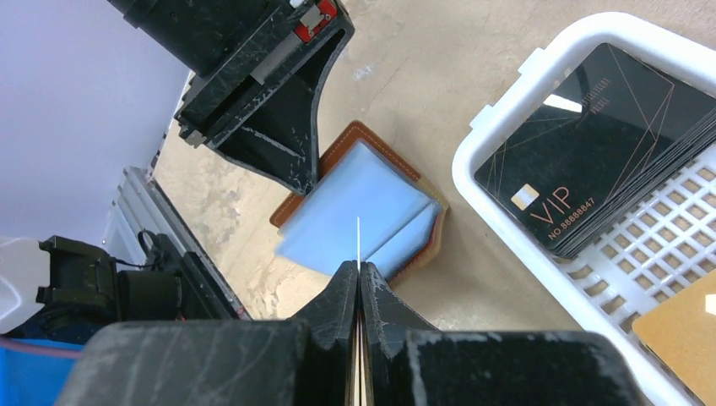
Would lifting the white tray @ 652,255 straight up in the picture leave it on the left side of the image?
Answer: no
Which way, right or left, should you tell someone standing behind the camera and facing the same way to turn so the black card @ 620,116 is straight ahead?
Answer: right
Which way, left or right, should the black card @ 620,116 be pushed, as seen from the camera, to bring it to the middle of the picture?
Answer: left
